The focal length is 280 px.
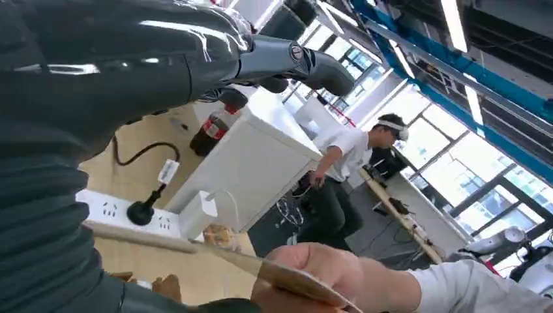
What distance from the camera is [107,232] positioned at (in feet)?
1.311

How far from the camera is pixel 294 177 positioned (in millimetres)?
542
